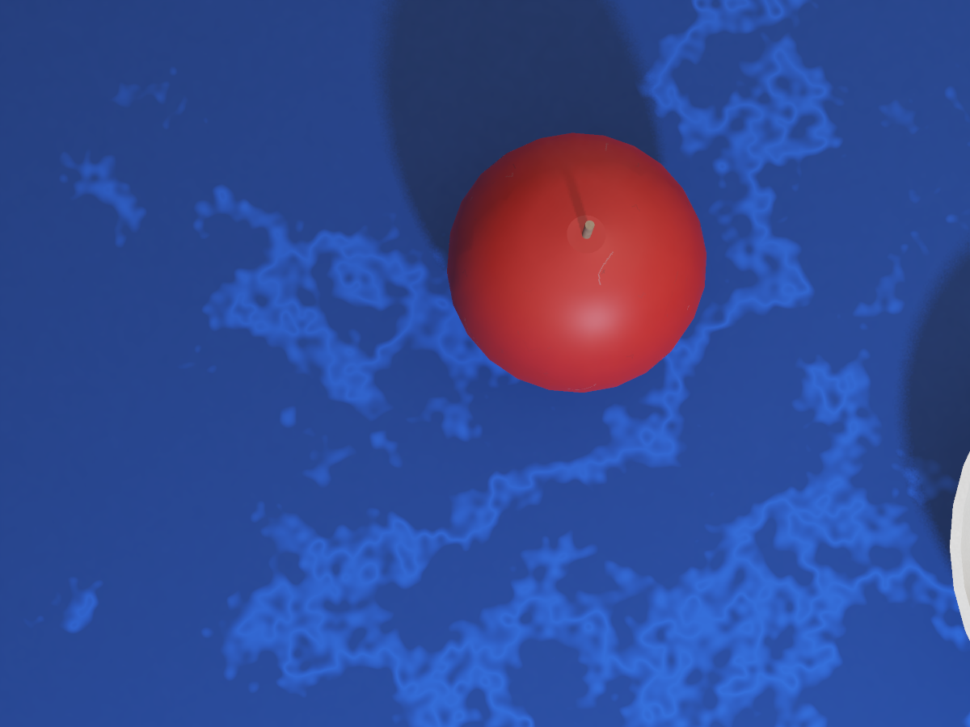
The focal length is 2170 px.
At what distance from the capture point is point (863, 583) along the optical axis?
2.085 feet

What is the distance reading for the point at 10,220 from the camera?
25.40 inches

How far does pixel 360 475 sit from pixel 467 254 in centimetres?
8.1

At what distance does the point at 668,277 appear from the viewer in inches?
23.17

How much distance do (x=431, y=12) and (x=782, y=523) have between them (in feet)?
0.614

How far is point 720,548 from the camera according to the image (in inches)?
25.03

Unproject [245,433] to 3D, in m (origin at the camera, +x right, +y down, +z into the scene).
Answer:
(-0.070, 0.020, 0.636)

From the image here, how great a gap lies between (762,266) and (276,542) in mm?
166

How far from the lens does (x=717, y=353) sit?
0.646 meters

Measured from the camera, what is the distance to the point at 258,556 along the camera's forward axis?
0.630m

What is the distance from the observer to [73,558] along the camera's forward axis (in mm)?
628

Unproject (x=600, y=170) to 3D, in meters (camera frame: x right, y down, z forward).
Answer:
(0.031, -0.053, 0.590)

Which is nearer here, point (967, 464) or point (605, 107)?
point (967, 464)

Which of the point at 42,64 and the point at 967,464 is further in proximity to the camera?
the point at 42,64

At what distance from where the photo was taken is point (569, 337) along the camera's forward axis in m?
0.586

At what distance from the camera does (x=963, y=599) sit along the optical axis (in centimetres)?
59.8

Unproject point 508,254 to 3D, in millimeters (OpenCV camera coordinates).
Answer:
(6, -29, 585)

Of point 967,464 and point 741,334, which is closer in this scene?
point 967,464

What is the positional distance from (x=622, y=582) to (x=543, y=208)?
0.119 m

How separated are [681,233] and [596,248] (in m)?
0.027

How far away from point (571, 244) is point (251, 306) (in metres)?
0.112
